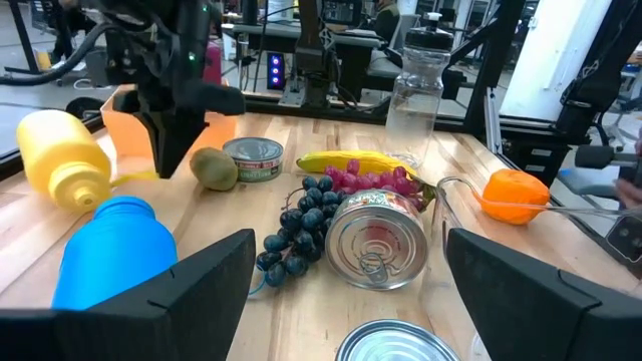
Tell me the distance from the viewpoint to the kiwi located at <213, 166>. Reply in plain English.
The distance from the camera to the kiwi located at <213, 166> is 15.3 in.
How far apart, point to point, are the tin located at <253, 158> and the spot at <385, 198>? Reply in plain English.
As the crow flies, the tin located at <253, 158> to the spot at <385, 198> is 8.6 in.
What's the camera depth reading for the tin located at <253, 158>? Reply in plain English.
The tin located at <253, 158> lies at roughly 16.8 in from the camera.
